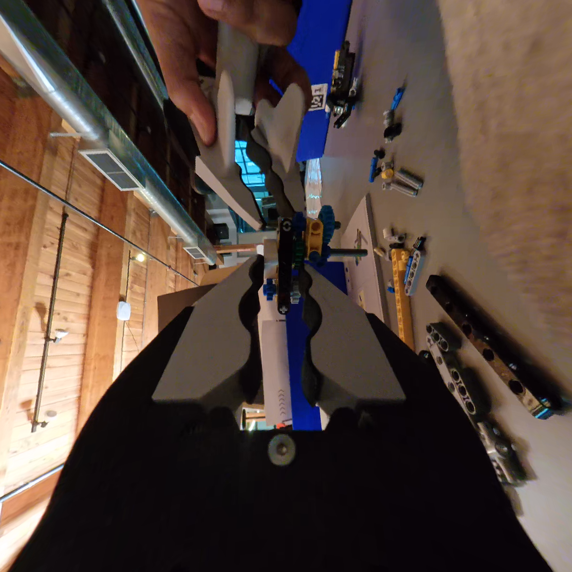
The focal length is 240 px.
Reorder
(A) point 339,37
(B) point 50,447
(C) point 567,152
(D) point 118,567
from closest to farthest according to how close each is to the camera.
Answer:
(D) point 118,567 < (C) point 567,152 < (A) point 339,37 < (B) point 50,447

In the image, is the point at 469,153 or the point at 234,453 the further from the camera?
the point at 469,153

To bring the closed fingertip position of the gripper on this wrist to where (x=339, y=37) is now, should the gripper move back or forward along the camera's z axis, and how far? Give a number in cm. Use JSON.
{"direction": "forward", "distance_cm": 16.4}

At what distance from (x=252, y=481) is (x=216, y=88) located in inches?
7.81

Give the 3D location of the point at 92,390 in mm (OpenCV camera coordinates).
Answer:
(-2513, 1360, 3117)

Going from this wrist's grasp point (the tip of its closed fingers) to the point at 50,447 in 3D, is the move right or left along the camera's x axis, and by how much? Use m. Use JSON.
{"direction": "left", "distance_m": 2.621}

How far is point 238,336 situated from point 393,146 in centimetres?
21.9

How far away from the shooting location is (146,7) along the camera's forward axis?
0.424ft

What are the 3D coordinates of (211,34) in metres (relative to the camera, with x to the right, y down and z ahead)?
(-0.047, -0.159, 0.152)

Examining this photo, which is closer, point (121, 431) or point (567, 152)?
point (121, 431)

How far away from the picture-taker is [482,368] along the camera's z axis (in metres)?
0.13

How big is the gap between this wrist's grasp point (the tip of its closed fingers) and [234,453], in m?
0.12

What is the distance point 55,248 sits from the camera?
2.87 meters

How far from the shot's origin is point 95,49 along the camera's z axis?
132.18 inches

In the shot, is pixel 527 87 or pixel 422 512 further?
pixel 527 87

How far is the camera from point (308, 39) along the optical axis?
1.019 feet

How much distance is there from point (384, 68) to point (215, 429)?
0.30 metres

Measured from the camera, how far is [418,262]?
17.5 cm

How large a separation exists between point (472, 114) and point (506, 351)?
0.12 metres

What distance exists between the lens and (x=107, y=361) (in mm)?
3206

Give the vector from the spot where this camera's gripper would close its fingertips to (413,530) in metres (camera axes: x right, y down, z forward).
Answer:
(0.021, 0.055, -0.112)

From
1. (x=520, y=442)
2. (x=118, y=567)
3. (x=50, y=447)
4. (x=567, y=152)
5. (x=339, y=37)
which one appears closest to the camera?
(x=118, y=567)

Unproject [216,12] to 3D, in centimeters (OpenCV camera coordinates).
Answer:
(-3.7, -14.5, 12.7)

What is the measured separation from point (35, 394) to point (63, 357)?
45.4 centimetres

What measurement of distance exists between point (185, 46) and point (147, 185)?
4.01 meters

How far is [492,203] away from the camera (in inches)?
4.57

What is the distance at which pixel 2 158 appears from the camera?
236.8cm
